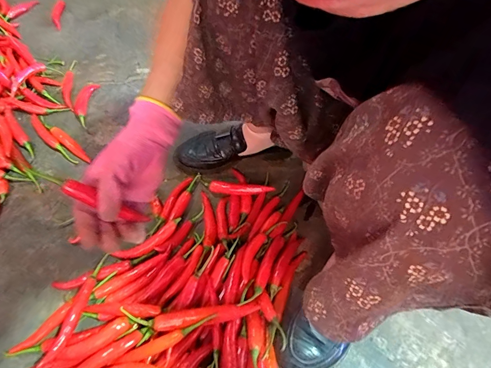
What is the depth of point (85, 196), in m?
0.353
